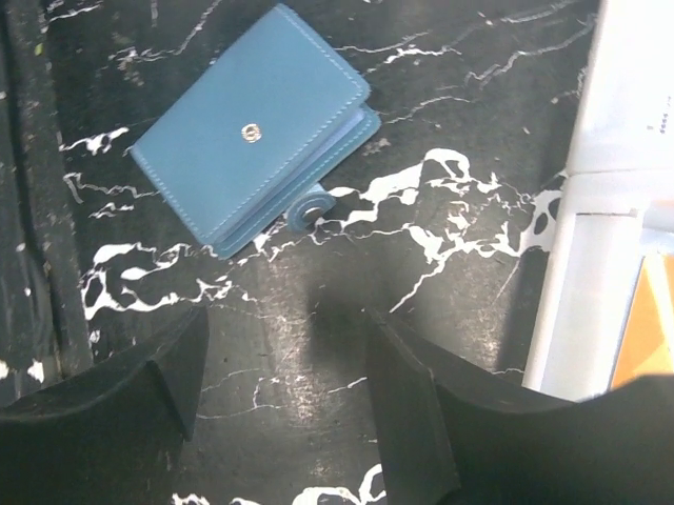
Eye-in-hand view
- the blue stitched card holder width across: 103mm
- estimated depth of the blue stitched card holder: 210mm
